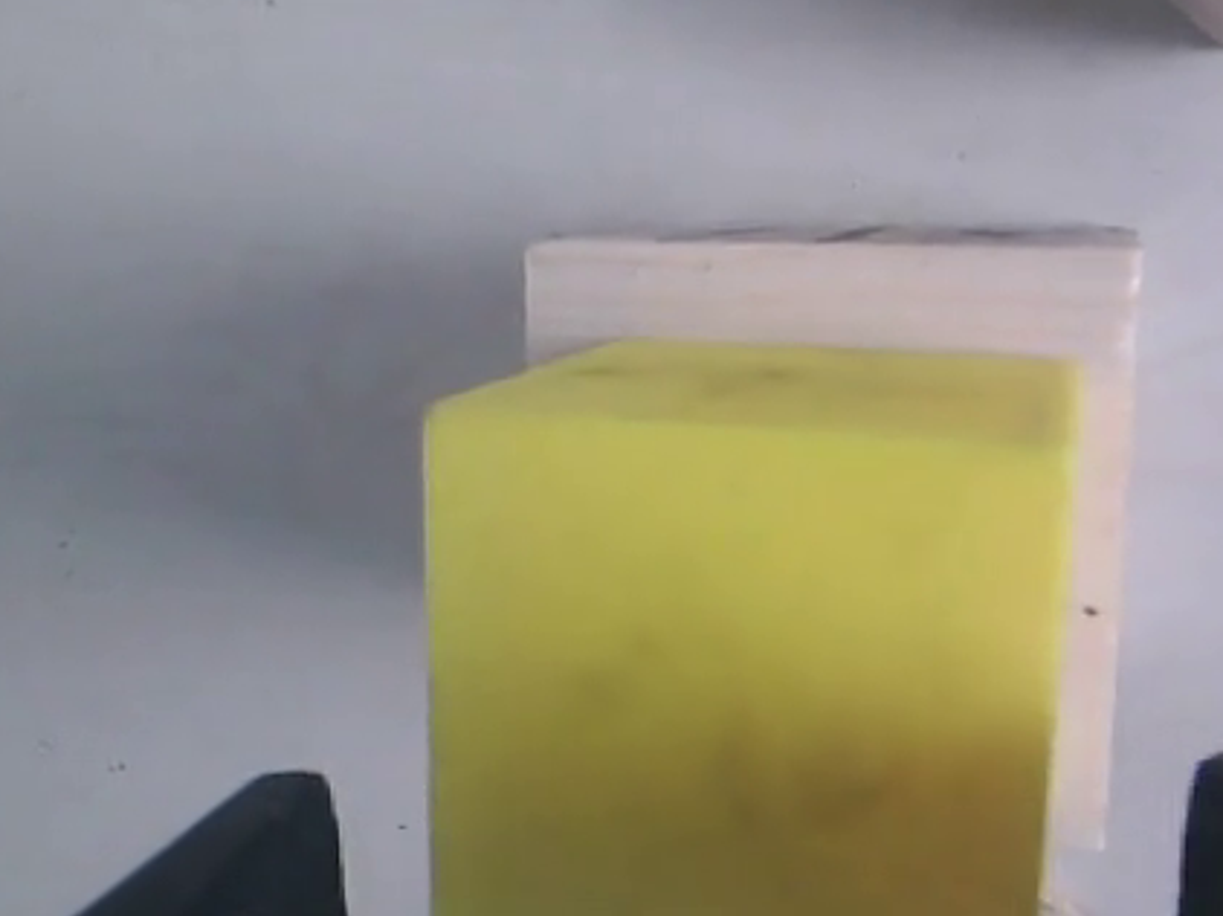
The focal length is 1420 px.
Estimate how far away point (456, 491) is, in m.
0.131
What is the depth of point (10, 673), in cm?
33.4
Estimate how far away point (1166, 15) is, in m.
0.240
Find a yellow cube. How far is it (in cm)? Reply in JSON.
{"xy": [752, 586], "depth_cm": 12.6}
